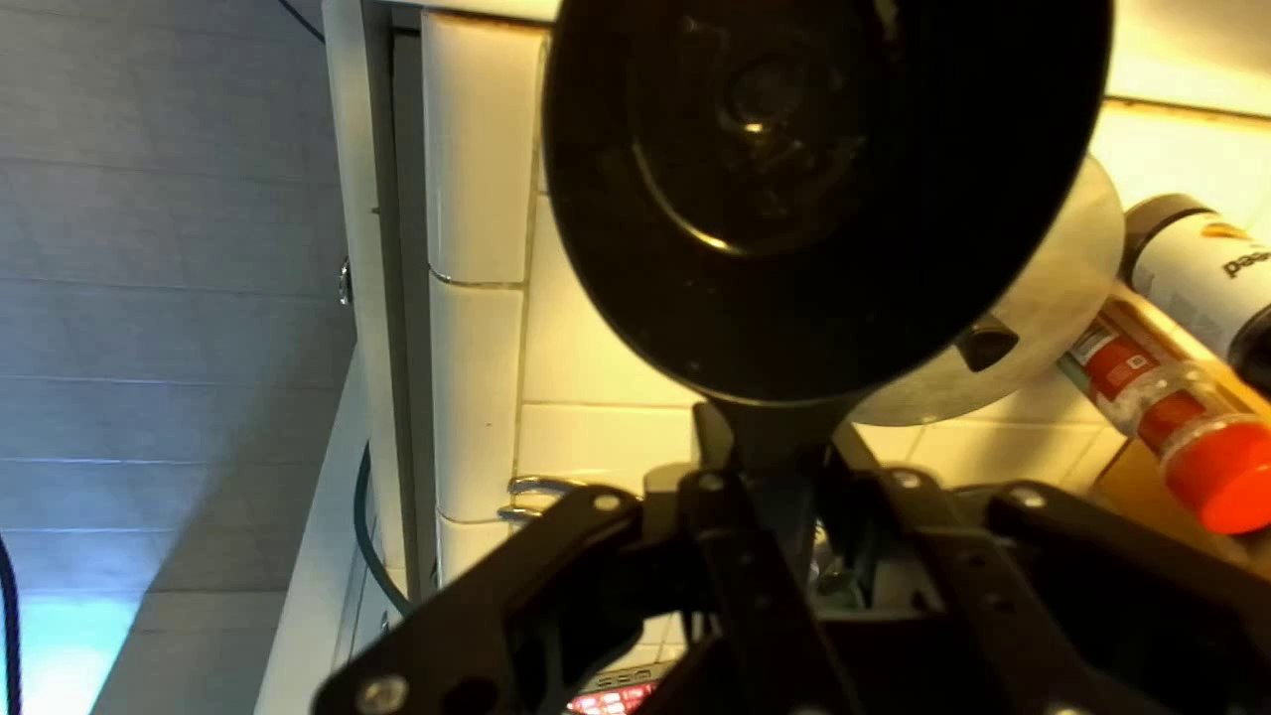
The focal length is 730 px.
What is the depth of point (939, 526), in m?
0.107
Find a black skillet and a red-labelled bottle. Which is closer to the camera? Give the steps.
Black skillet: pixel (814, 152), depth ≈ 16.2 cm
Red-labelled bottle: pixel (1149, 388), depth ≈ 32.5 cm
Comparison: 16.2 < 32.5
Answer: black skillet
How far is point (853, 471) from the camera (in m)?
0.136
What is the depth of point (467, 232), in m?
0.292
